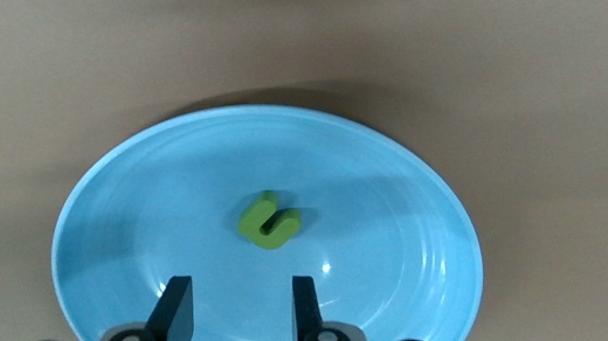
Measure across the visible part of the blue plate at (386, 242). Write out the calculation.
Actual span ~ 18.6 cm
Edge pixels: (62, 306), (454, 197)
Span in pixels = sqrt((454 - 62)**2 + (306 - 197)**2) = 407 px
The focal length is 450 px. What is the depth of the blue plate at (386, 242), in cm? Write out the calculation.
Distance = focal length * actual span / span in pixels = 450 * 18.6 / 407 = 20.6 cm
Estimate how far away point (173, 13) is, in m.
0.18
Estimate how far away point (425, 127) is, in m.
0.20
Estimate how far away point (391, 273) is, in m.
0.23
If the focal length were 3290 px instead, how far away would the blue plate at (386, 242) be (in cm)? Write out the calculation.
Distance = focal length * actual span / span in pixels = 3290 * 18.6 / 407 = 150.4 cm
